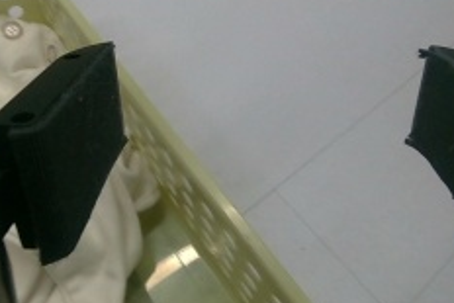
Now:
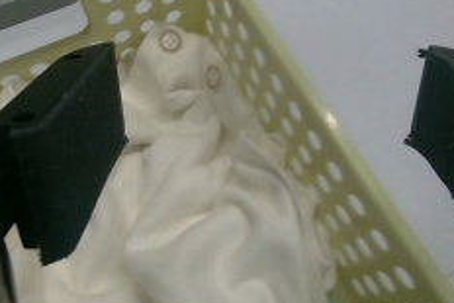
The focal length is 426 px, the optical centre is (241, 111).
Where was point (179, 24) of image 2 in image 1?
[22, 18]
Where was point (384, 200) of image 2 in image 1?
[143, 99]
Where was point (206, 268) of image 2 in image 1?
hidden
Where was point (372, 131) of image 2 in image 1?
[209, 87]
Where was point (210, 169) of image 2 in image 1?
hidden
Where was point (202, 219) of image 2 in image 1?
hidden
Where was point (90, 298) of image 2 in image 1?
out of view
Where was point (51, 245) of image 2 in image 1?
on the gripper
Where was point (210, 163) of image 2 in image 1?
hidden
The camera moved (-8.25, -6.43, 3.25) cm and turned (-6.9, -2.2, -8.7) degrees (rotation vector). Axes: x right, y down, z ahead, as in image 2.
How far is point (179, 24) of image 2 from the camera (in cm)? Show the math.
Same point in image 1: (22, 18)
Lens distortion: small
Corrected for the turn = (22, 18) rotated by (6.9, 2.2, 8.7) degrees = (55, -67)
Disparity in x = 55 − 179 = -124 px
Pixels from centre = 55 − 241 = -186 px
Depth = (focal length × move right − pixels from centre × move ahead) / disparity = (426 × (-8.25) − (-186) × 3.25) / (-124) = (-3514.5 − (-604.5)) / (-124) = -2910 / (-124) = 23.5 cm
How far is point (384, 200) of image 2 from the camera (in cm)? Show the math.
Same point in image 1: (143, 99)
Lens distortion: small
Corrected for the turn = (143, 99) rotated by (6.9, 2.2, 8.7) degrees = (166, 34)
Disparity in x = 166 − 384 = -218 px
Pixels from centre = 166 − 241 = -75 px
Depth = (focal length × move right − pixels from centre × move ahead) / disparity = (426 × (-8.25) − (-75) × 3.25) / (-218) = (-3514.5 − (-243.75)) / (-218) = -3270.75 / (-218) = 15.0 cm
